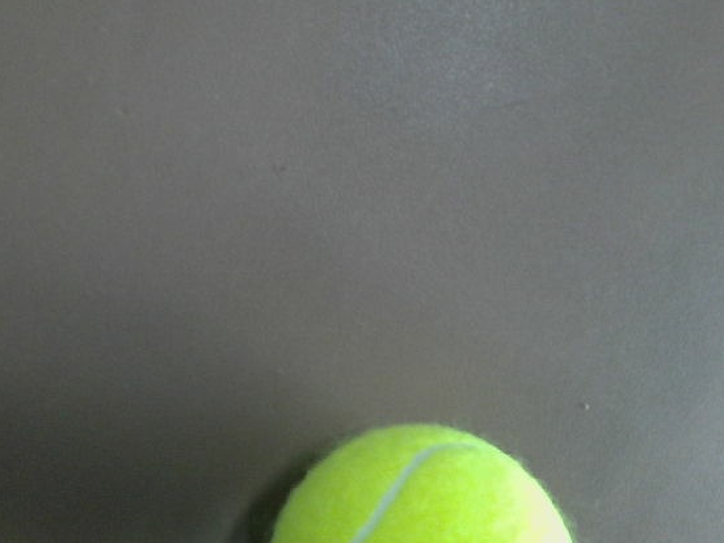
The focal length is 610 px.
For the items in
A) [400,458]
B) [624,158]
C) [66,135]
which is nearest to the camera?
[400,458]

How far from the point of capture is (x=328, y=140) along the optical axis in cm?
16.1

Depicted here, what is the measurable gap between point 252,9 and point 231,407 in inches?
4.07

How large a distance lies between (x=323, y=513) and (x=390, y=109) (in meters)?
0.102

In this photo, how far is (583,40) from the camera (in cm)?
17.0

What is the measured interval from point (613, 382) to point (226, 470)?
0.111m

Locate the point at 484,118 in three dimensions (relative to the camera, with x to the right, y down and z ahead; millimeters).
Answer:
(34, -42, 167)

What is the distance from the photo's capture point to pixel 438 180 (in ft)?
0.543

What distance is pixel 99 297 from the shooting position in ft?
0.508

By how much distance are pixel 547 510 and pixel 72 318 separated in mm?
121

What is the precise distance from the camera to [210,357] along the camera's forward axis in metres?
0.159

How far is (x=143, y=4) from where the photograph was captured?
0.505 ft

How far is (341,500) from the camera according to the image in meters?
0.120

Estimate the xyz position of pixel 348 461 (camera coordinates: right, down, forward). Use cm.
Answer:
(-0.3, 4.0, 12.9)

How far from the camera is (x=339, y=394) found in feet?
0.537

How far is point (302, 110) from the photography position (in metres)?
0.160

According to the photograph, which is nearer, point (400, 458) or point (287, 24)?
point (400, 458)

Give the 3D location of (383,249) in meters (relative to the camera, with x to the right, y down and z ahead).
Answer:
(0.006, -0.006, 0.164)

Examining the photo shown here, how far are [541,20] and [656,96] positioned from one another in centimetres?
4.0

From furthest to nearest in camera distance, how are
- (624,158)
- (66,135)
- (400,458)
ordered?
(624,158) → (66,135) → (400,458)

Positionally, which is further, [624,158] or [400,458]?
[624,158]

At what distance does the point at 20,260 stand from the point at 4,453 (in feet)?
0.159

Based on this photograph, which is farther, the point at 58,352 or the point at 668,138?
the point at 668,138
